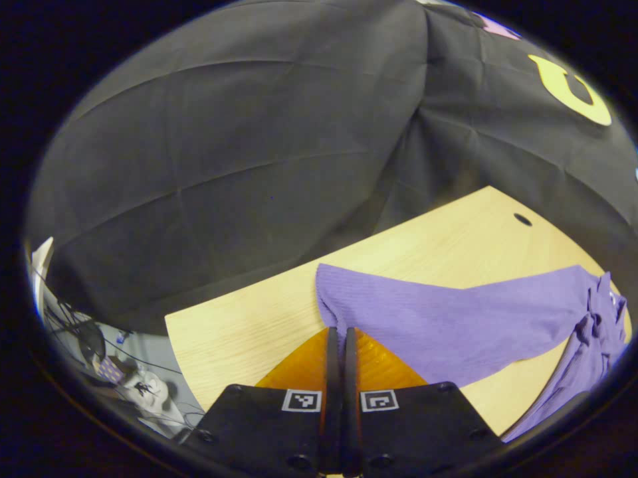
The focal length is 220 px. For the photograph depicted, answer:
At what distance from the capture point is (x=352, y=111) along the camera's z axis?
0.635m

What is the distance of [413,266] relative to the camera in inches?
8.93

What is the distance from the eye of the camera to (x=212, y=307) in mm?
173

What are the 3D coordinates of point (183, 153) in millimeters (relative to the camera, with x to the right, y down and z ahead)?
(-385, -269, 461)

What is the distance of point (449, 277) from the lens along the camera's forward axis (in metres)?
0.209

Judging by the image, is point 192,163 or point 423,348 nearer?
point 423,348

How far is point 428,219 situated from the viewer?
31.0 centimetres

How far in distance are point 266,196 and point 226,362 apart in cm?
62.5

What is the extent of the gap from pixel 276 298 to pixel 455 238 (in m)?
0.261

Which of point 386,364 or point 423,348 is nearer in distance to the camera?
point 386,364

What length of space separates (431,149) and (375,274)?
34.05 inches

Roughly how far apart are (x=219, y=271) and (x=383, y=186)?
830 millimetres

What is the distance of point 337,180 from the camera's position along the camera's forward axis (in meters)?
0.798

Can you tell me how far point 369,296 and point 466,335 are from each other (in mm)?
106

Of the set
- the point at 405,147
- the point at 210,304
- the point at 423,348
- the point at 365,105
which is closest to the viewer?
the point at 423,348

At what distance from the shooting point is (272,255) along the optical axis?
839 mm

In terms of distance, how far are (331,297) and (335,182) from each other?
69.3 centimetres

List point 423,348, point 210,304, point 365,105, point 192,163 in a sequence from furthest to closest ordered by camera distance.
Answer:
point 365,105
point 192,163
point 210,304
point 423,348

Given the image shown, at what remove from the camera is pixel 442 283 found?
0.665 ft

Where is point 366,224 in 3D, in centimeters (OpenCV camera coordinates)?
(23.8, -8.2, 104.5)

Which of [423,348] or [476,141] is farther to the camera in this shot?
[476,141]

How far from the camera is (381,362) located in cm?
8.9

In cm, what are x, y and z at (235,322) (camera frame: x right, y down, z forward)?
(-7.4, 8.2, 16.2)
